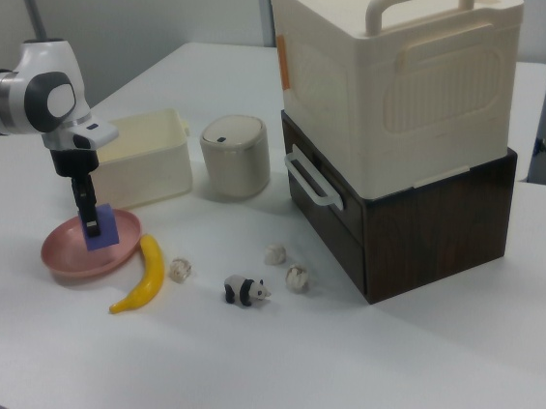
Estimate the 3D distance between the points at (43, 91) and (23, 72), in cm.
5.1
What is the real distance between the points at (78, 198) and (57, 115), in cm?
17.0
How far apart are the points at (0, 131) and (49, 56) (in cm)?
13.9
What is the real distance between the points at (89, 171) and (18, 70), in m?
0.215
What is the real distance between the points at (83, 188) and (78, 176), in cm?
2.2
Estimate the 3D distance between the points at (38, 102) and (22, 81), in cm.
3.8
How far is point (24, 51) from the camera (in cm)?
92.1
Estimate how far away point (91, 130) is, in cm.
97.9
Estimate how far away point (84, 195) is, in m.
1.006
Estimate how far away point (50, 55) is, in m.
0.918
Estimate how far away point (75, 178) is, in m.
1.018
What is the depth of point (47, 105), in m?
0.874
